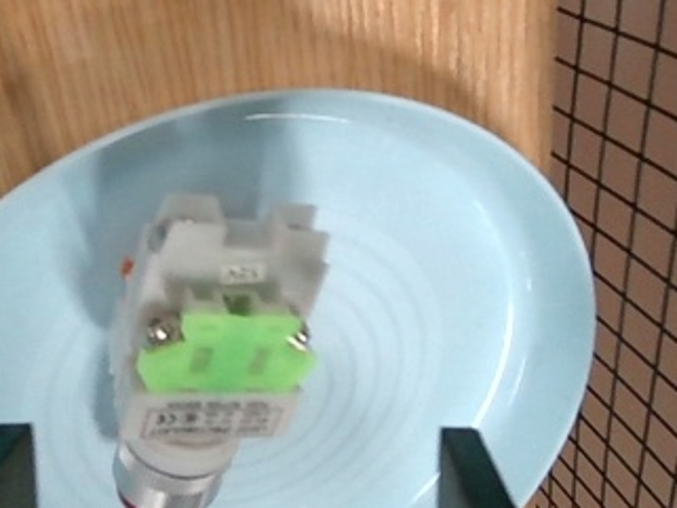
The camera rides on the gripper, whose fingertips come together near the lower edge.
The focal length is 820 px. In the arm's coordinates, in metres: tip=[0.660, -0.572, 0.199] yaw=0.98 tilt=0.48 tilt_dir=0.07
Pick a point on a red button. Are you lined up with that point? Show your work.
Red button: pixel (220, 346)
Where the gripper would land: (217, 432)
Error right in the picture ≈ 0.002 m
Error up in the picture ≈ 0.024 m
Picture right, in the arm's axes = (cos(yaw), sin(yaw)) = (cos(0.98), sin(0.98)) = (0.557, 0.830)
Picture up, in the arm's axes = (-sin(yaw), cos(yaw)) = (-0.830, 0.557)
Move = error right × picture right + error up × picture up = 0.002 × (0.557, 0.830) + 0.024 × (-0.830, 0.557) = (-0.019, 0.015) m
Target = tip + move = (0.660, -0.572) + (-0.019, 0.015) = (0.641, -0.557) m
Length of the move = √((-0.019)² + 0.015²) = 0.024 m
Lined up (within 0.02 m)? 0.024 ≥ 0.02, so no
